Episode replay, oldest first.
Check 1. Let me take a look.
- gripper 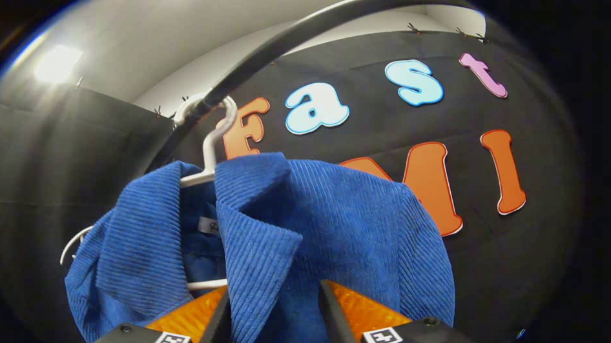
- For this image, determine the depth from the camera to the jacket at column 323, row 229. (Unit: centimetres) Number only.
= 15.5
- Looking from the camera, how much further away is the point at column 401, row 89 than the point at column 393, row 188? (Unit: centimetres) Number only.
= 45.0
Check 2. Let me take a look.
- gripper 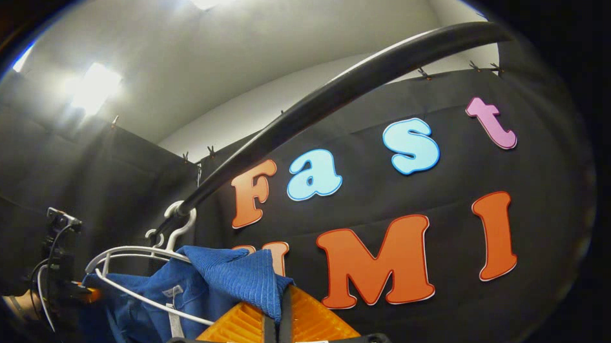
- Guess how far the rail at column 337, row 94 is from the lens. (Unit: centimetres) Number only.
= 11.6
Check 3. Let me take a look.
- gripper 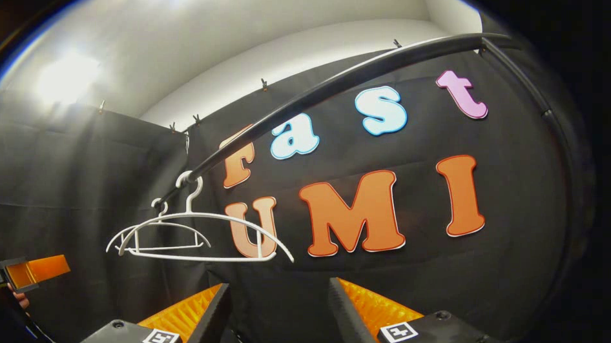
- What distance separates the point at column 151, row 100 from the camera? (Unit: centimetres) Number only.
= 225.0
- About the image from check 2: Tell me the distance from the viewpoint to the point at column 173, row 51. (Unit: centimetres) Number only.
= 144.6
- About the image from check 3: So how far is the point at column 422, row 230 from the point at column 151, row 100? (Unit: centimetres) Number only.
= 341.3
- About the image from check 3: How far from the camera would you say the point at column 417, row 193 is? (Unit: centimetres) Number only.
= 65.5
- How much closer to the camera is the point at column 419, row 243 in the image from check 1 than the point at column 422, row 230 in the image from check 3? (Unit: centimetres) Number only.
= 45.2
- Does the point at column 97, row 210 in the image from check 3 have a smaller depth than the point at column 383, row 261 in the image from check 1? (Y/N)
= N
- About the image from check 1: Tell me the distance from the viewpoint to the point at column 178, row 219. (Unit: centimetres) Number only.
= 13.4
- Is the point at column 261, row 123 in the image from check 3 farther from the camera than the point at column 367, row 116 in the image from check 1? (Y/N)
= N
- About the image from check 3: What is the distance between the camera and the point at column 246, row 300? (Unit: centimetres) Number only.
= 84.3
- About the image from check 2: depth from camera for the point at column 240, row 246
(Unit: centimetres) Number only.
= 83.7
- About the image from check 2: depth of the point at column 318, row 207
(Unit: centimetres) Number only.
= 75.2
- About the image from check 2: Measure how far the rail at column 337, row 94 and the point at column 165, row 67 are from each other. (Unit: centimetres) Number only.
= 249.3
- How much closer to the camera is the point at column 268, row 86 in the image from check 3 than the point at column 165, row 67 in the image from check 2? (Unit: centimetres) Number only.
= 54.3
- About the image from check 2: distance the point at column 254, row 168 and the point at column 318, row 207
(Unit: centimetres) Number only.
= 44.1
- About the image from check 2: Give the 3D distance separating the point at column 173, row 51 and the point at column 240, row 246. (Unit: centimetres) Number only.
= 217.7
